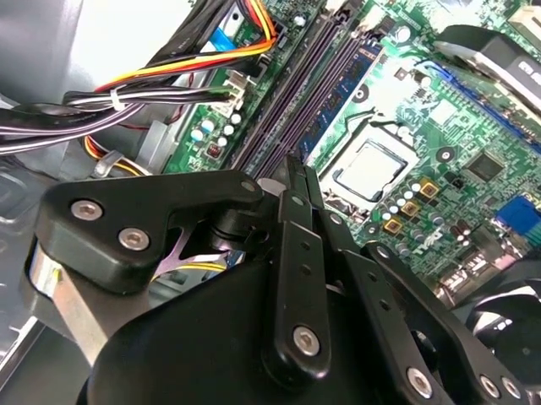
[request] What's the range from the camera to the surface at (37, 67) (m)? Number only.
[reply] 0.219
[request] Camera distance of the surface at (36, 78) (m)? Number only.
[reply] 0.223
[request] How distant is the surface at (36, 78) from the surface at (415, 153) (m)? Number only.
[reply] 0.258
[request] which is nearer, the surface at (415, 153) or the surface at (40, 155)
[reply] surface at (40, 155)
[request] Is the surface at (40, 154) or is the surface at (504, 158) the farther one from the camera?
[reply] surface at (504, 158)
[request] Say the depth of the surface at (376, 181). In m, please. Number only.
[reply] 0.230
